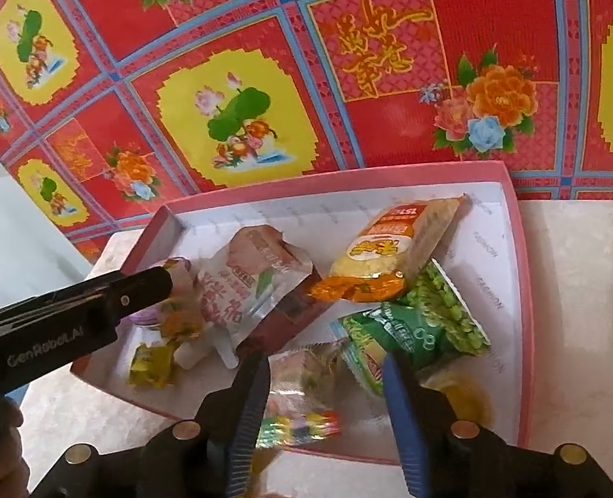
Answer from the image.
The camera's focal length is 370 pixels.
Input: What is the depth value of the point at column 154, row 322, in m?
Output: Measured from the camera, the point at column 154, row 322 is 0.244 metres away.
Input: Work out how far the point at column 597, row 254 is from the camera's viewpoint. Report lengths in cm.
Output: The point at column 597, row 254 sits 16.6 centimetres from the camera.
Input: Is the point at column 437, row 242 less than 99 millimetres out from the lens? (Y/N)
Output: N
